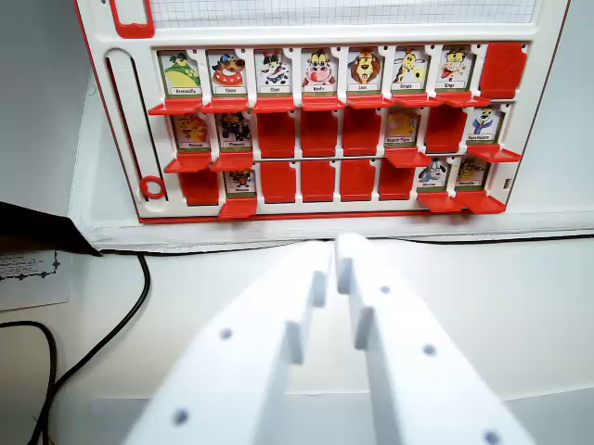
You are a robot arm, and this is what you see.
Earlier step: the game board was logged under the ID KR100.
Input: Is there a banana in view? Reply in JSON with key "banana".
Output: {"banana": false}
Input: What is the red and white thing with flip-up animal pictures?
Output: It looks like a guessing board game with animal character cards.
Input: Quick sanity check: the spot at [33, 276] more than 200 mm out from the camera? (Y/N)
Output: Y
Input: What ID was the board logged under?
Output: KR100
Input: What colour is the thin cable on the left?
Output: The cable is black.
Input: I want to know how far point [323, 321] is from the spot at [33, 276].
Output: 245 mm
